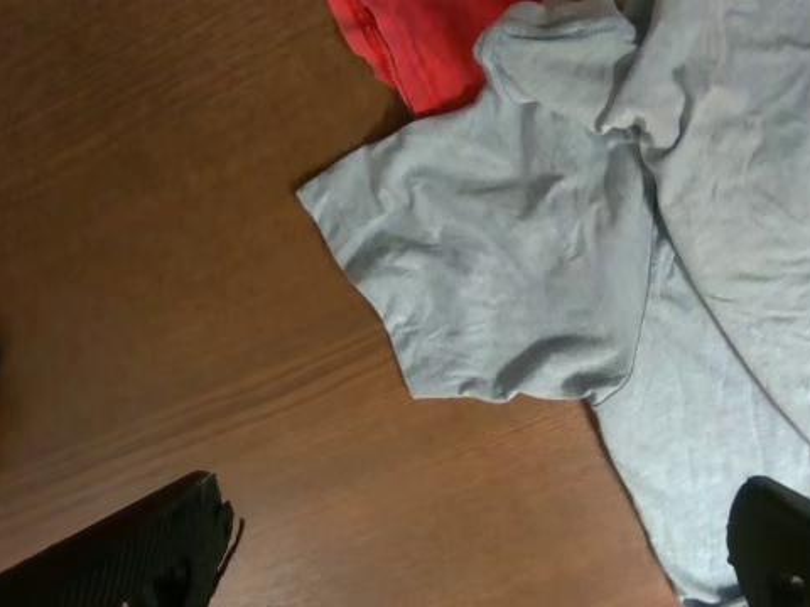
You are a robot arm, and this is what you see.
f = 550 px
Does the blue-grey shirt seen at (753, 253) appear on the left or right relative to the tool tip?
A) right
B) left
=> A) right
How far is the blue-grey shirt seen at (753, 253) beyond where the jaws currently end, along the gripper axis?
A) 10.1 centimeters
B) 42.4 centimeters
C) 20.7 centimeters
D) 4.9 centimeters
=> C) 20.7 centimeters
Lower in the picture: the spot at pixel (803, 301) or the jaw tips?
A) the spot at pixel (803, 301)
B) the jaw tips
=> B) the jaw tips
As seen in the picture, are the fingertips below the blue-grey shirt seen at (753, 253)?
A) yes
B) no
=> A) yes
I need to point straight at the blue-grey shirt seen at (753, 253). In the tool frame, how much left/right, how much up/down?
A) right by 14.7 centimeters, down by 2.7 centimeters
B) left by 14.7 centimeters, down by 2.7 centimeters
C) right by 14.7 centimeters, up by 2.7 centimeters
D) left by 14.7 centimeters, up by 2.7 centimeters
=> A) right by 14.7 centimeters, down by 2.7 centimeters
